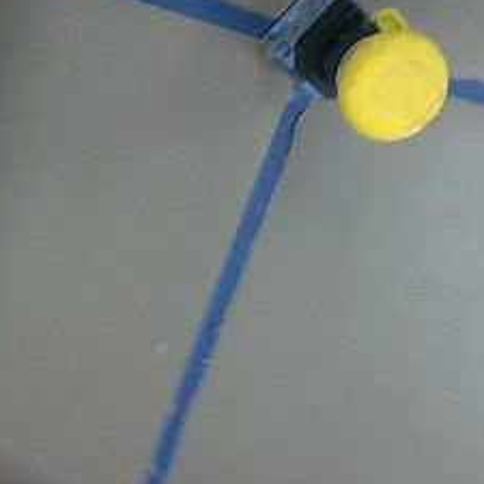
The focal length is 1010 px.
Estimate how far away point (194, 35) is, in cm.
38.5
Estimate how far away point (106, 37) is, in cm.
37.7
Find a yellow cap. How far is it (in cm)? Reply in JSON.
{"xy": [392, 80], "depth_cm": 32.3}
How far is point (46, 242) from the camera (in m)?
0.401
